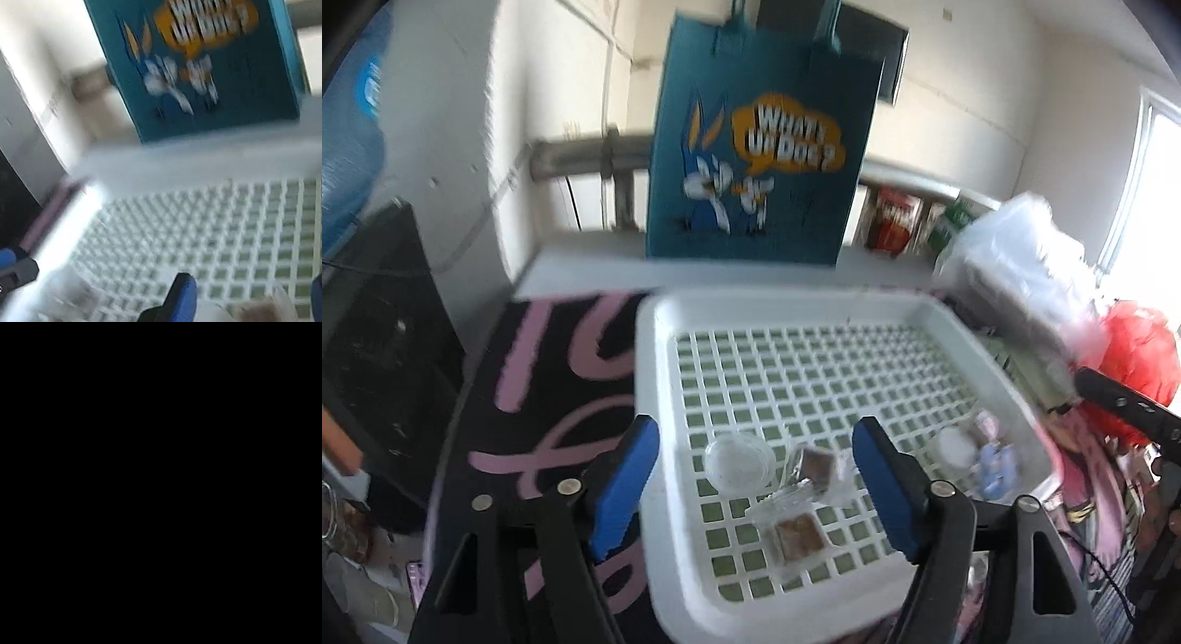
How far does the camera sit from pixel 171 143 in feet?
1.597

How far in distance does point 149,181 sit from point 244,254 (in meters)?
0.158

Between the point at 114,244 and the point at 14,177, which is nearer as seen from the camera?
the point at 114,244

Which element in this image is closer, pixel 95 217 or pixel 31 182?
pixel 95 217

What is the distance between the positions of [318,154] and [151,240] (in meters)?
0.171

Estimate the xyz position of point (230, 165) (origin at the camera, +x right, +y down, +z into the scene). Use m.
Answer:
(0.067, 0.005, 0.307)

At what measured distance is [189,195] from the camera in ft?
1.059

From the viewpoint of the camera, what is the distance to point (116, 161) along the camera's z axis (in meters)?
0.517

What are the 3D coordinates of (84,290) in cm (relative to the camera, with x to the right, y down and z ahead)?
(-7.6, 11.5, 27.7)

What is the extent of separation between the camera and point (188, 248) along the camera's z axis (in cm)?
26.3

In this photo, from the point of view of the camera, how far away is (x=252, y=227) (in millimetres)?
248

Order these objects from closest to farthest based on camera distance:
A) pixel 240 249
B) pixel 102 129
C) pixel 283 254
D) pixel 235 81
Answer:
1. pixel 283 254
2. pixel 240 249
3. pixel 235 81
4. pixel 102 129

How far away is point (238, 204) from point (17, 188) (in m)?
0.476

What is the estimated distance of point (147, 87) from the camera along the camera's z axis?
0.476m

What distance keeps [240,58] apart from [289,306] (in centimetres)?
31.6

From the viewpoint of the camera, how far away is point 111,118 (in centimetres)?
72.6

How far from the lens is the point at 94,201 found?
389 millimetres

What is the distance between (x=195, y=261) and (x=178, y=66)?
11.40 inches

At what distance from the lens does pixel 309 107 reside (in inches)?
15.94

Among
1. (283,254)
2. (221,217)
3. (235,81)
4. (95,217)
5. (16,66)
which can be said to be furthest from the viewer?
(16,66)

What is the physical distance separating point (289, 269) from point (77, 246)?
234mm

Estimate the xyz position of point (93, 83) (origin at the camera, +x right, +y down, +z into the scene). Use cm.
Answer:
(-13.7, -15.2, 61.1)

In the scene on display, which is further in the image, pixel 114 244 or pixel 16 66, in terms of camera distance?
pixel 16 66
